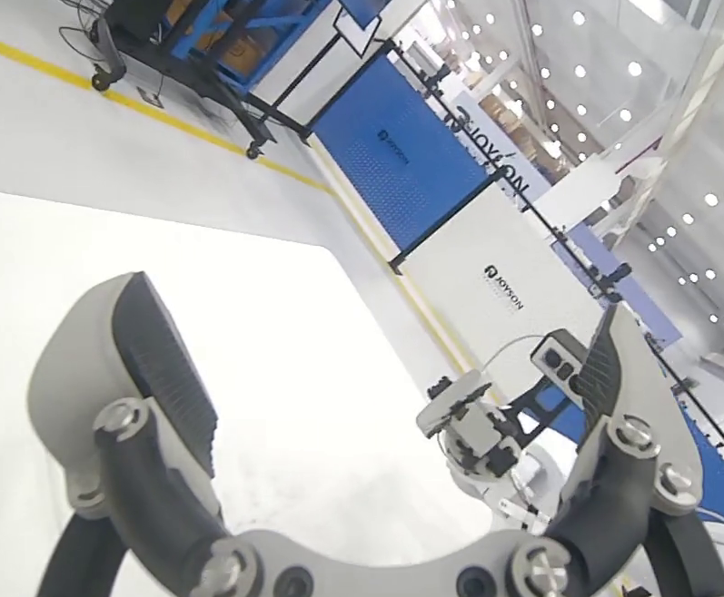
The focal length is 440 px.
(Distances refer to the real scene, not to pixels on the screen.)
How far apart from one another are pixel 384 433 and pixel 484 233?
286.1cm

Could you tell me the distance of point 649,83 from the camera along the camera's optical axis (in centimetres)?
488.2

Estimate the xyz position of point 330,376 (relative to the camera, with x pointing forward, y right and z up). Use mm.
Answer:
(613, -44, -109)

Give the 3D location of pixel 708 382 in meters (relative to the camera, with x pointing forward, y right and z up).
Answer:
(5.353, 4.603, -1.131)

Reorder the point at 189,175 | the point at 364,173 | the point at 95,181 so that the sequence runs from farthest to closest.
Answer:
the point at 364,173 > the point at 189,175 > the point at 95,181

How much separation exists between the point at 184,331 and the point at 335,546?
26.5cm

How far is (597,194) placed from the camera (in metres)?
5.235

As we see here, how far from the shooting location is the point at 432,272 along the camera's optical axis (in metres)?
3.455

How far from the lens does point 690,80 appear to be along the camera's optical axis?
159.52 inches

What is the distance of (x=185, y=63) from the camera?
2.369 metres

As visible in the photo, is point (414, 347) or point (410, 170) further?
point (410, 170)

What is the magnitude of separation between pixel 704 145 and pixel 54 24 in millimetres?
6234

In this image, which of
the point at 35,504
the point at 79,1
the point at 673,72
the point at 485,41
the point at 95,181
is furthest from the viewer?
the point at 485,41

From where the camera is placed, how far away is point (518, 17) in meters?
5.644

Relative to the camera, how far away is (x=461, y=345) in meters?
3.438

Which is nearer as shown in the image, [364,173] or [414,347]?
[414,347]

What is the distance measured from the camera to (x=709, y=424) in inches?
109.87

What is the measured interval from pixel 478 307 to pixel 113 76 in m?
2.625

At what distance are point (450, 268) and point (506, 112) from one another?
3856mm

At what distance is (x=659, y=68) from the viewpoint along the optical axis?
460.2 cm

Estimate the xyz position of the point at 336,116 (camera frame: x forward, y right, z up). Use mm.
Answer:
(3757, -221, 1584)

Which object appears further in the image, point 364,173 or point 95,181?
point 364,173

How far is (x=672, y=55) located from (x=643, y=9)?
1.886ft
